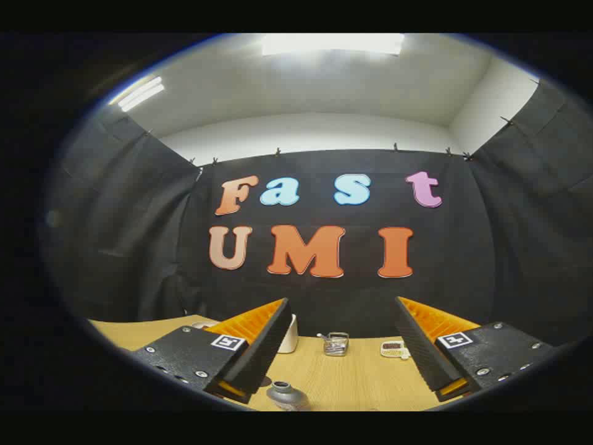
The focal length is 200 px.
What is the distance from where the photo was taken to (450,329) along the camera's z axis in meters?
0.066

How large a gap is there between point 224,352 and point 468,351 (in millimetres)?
99

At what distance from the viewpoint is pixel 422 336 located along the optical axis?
0.220ft

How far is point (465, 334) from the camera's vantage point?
0.169ft

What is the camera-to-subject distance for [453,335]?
0.054m

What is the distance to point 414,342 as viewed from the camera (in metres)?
0.073

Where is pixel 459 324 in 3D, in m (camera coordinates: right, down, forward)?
(0.082, 0.062, 0.067)

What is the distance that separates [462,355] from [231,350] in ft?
0.307

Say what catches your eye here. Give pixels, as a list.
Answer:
- small pale dish (394,350)
- small clear glass holder (336,345)
- wooden table (355,377)
- white cup (289,335)
- grey bottle (286,395)

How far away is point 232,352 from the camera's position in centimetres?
6.4

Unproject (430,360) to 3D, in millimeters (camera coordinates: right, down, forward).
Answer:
(52, 67, 51)

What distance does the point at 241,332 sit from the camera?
0.299 ft

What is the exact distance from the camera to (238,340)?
0.074m
